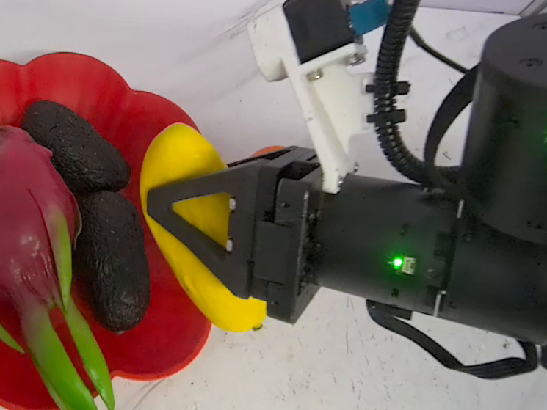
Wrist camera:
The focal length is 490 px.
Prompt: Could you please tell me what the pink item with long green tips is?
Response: A dragon fruit

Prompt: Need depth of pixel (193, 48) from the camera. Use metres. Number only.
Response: 0.514

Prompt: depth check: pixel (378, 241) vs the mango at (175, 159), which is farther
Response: mango at (175, 159)

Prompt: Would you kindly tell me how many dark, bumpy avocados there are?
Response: There are two dark avocados.

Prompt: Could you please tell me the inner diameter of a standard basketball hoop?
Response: About 18 inches (46 cm)

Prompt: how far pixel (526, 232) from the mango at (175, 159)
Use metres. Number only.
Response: 0.169

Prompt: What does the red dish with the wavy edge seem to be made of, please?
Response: The red dish seems to be made of plastic.

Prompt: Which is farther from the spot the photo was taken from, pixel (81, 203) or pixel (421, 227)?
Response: pixel (81, 203)

